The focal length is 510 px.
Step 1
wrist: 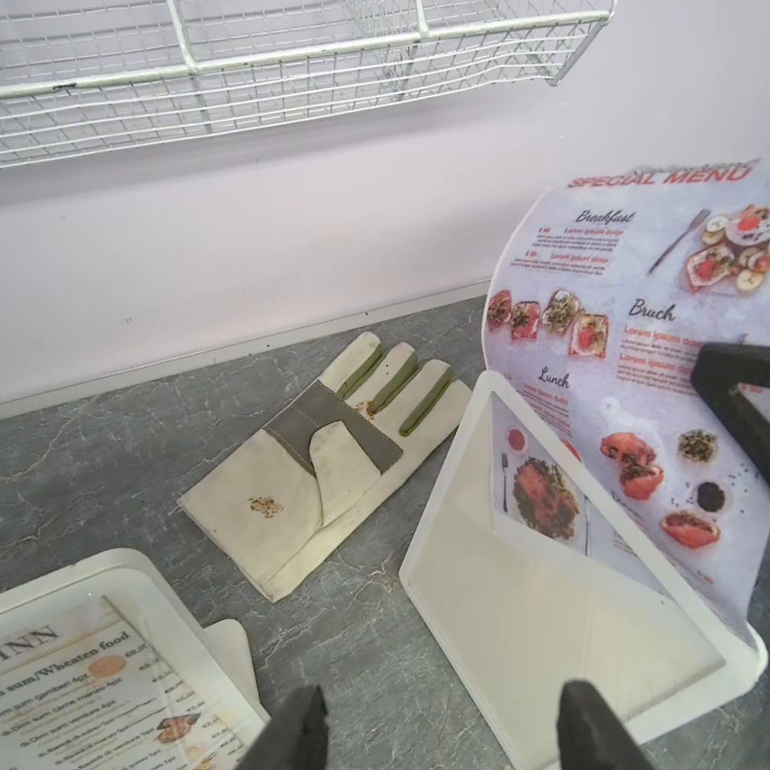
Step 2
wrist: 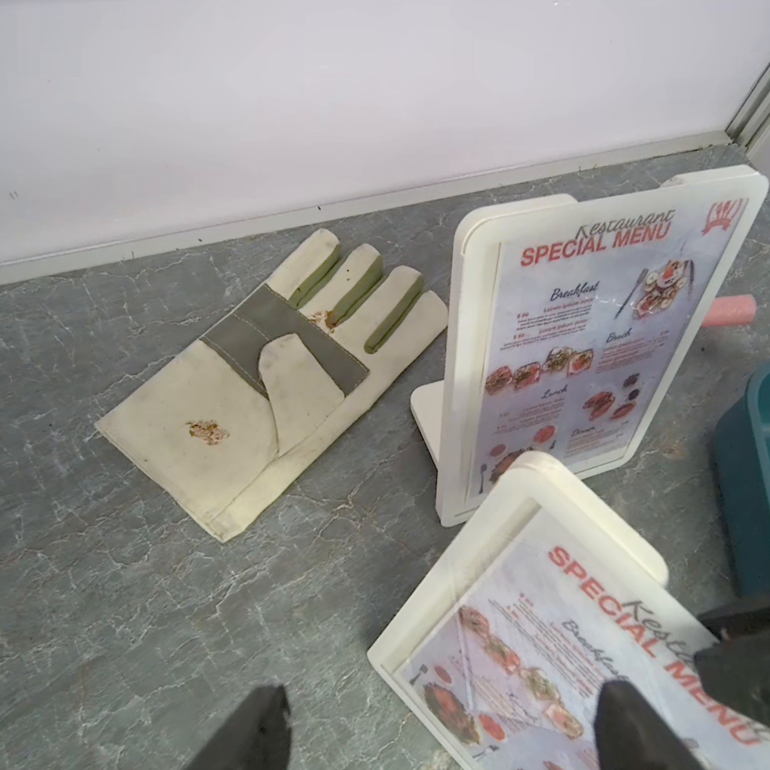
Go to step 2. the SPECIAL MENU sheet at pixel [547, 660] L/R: Right
